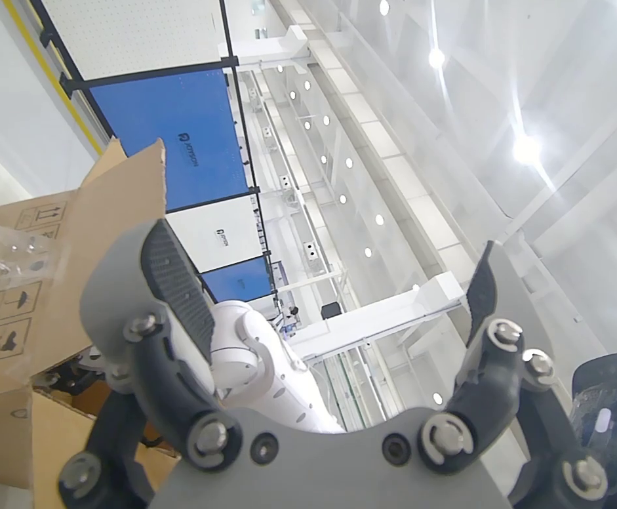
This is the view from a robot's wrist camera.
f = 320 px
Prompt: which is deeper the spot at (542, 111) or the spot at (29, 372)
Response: the spot at (542, 111)

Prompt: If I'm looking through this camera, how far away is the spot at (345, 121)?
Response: approximately 6.87 m

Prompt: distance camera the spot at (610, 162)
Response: approximately 3.04 m

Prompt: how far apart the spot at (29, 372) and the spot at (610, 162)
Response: approximately 4.66 m

